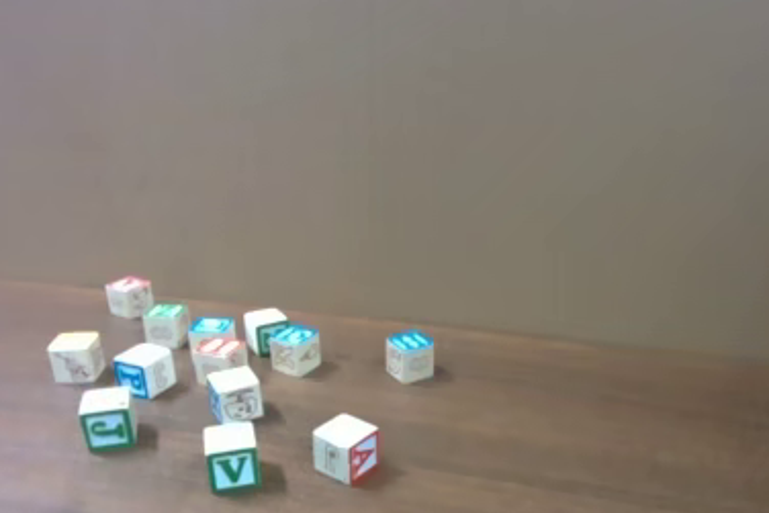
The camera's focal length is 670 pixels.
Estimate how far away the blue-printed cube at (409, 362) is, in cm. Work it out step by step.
Real size ≈ 3.9 cm
Edges: (408, 332), (411, 381)
Size in the image = √((411 − 408)² + (381 − 332)²) = 49 px
Distance from the camera = focal length × real size ÷ size in the image = 670 × 3.9 ÷ 49 = 53.3 cm
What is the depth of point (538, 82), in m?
0.53
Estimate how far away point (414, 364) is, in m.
0.53
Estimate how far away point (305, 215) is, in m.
0.62
